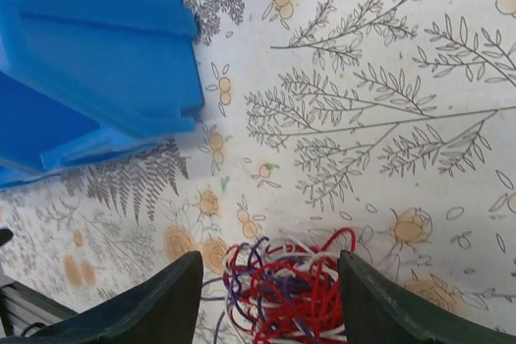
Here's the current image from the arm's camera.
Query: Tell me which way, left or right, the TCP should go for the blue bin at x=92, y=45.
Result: left
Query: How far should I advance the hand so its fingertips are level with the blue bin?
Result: 0.099 m
